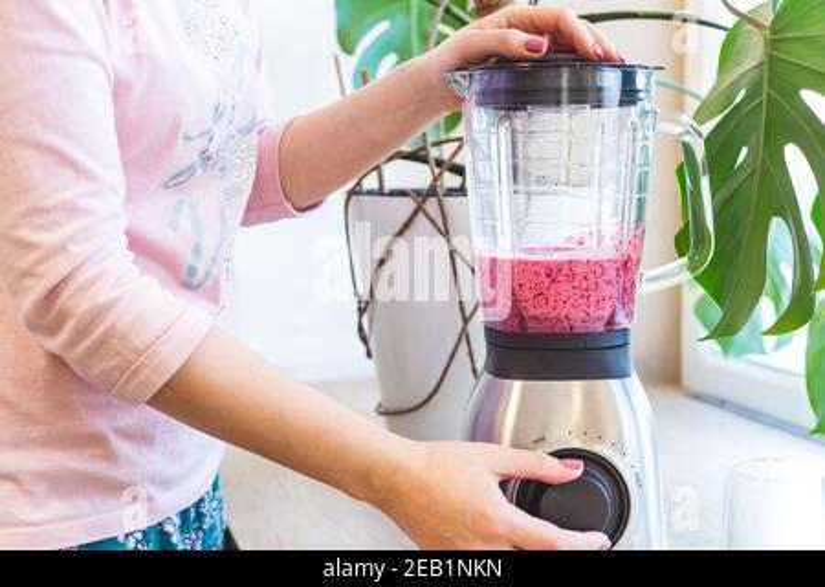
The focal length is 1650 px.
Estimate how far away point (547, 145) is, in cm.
131.6
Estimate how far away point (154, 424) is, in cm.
137.3
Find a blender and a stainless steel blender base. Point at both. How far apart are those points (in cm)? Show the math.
Blender: at (571, 276), depth: about 121.9 cm
Stainless steel blender base: at (583, 437), depth: about 117.0 cm
Difference in the image plane: about 11.5 cm
Depth difference = 121.9 - 117.0 = 4.9 cm
Straight-line distance = sqrt(difference in the image plane^2 + depth difference^2) = sqrt(11.5^2 + 4.9^2) = 12.5 cm
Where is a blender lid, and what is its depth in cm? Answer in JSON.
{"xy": [560, 83], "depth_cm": 118.3}
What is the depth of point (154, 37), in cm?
127.0
